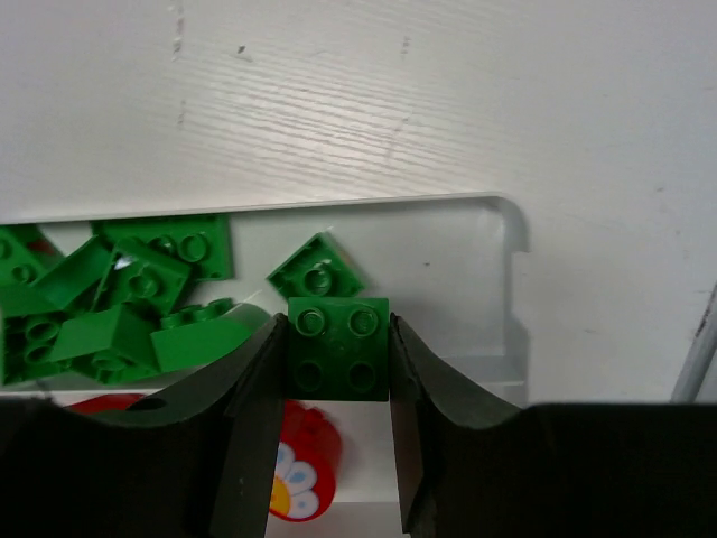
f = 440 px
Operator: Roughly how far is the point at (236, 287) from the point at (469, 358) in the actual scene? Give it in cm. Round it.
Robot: 12 cm
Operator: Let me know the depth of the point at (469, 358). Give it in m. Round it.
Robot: 0.21 m
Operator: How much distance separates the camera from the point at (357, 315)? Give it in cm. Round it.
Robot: 13 cm
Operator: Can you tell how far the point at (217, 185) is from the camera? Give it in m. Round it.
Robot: 0.21 m
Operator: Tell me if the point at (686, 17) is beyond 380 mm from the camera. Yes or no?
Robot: No
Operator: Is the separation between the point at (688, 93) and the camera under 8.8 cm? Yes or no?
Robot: No
